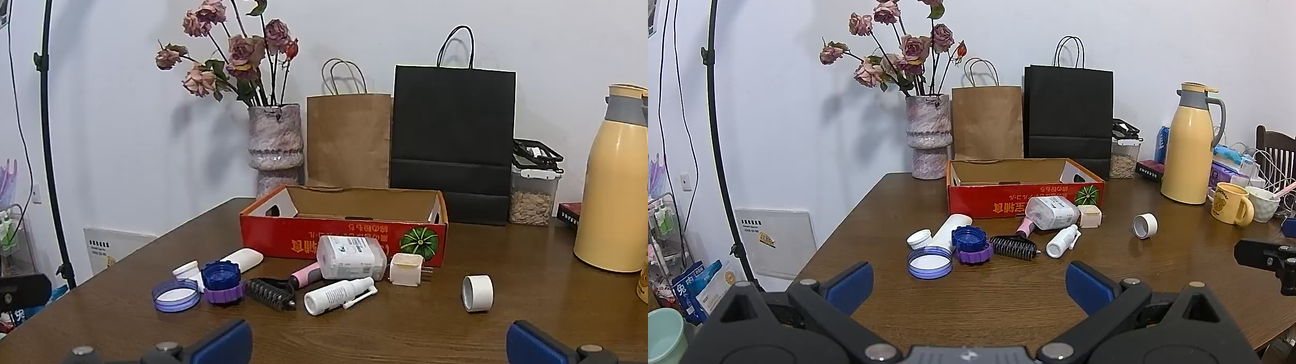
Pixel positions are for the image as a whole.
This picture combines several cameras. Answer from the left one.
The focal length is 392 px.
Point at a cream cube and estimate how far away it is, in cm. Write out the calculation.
Position in the image: (406, 269)
Endpoints: (404, 286), (407, 253)
Span in the image = √((407 − 404)² + (286 − 253)²) = 33 px
Real span ≈ 4.6 cm
Depth = focal length × real span ÷ span in the image = 392 × 4.6 ÷ 33 = 54.6 cm
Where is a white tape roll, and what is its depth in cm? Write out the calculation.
Position in the image: (477, 294)
Endpoints: (477, 274), (477, 313)
Span in the image = 313 − 274 = 39 px
Real span ≈ 4.7 cm
Depth = focal length × real span ÷ span in the image = 392 × 4.7 ÷ 39 = 47.2 cm
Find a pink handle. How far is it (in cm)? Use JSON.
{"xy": [271, 292], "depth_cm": 46.9}
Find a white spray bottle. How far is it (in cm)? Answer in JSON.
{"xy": [338, 296], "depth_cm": 47.2}
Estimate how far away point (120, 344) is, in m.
0.37
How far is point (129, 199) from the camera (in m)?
1.13
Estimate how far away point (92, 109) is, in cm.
105.2
